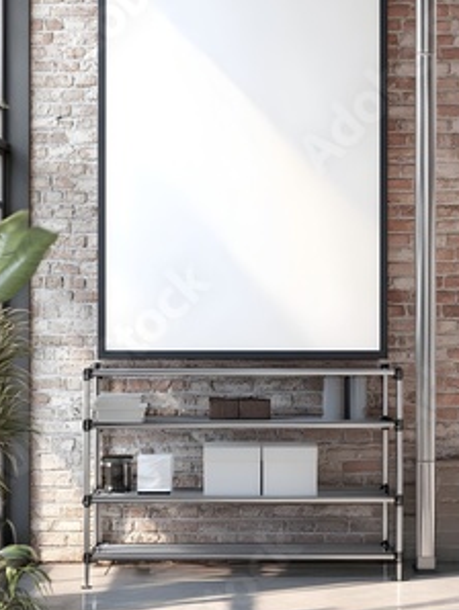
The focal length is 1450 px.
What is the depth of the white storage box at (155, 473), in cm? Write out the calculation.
Edges: (154, 454), (154, 493)
Physical size ~ 20.4 cm
Size in the image = 493 - 454 = 39 px
Depth = focal length * physical size / size in the image = 1450 * 20.4 / 39 = 758.5 cm
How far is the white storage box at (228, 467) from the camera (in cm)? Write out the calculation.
Edges: (202, 471), (260, 471)
Physical size ~ 30.0 cm
Size in the image = 260 - 202 = 58 px
Depth = focal length * physical size / size in the image = 1450 * 30.0 / 58 = 750.0 cm
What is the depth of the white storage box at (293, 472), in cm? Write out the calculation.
Edges: (261, 472), (318, 472)
Physical size ~ 28.9 cm
Size in the image = 318 - 261 = 57 px
Depth = focal length * physical size / size in the image = 1450 * 28.9 / 57 = 735.2 cm
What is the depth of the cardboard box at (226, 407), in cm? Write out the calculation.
Edges: (208, 408), (239, 408)
Physical size ~ 15.9 cm
Size in the image = 239 - 208 = 31 px
Depth = focal length * physical size / size in the image = 1450 * 15.9 / 31 = 743.7 cm
